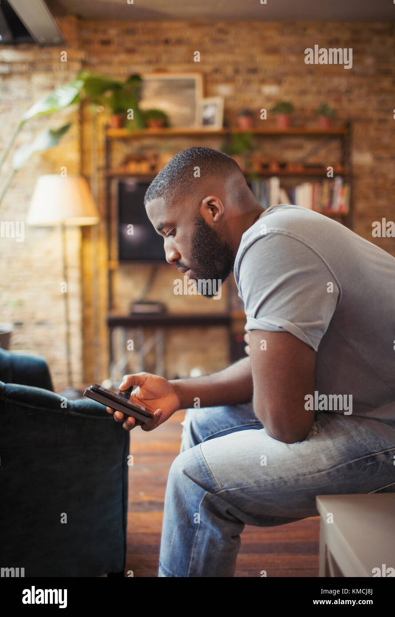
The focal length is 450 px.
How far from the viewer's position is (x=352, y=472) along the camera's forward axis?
86 cm

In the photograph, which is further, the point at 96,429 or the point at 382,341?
the point at 96,429

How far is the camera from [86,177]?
4020 millimetres

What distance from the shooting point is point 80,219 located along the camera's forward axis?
360 cm

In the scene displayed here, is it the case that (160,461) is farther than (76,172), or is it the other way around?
(76,172)

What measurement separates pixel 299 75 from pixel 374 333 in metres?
3.75

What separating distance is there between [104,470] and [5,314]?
9.95ft

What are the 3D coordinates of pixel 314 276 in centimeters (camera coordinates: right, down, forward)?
(22, -6, 83)

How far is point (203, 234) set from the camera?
1095 millimetres

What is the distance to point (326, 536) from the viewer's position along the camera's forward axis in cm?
86

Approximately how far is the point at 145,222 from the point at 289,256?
3.14 meters

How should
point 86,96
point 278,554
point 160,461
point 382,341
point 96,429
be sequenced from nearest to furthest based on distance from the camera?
point 382,341 < point 96,429 < point 278,554 < point 160,461 < point 86,96

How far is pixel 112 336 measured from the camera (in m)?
3.90

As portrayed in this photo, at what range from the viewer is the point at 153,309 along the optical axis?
378cm

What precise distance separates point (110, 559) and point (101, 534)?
106 mm

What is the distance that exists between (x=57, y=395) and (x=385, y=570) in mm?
864

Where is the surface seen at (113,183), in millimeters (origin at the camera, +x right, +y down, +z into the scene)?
(-748, -1115, 4008)

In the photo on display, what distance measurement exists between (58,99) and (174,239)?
8.72ft

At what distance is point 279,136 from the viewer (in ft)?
13.1

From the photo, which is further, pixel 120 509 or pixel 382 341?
pixel 120 509

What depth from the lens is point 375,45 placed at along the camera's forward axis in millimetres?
3990

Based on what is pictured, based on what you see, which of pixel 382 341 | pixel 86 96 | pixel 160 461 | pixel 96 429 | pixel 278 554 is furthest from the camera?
pixel 86 96

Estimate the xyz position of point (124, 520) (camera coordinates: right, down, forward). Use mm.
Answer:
(-226, 655, 1396)
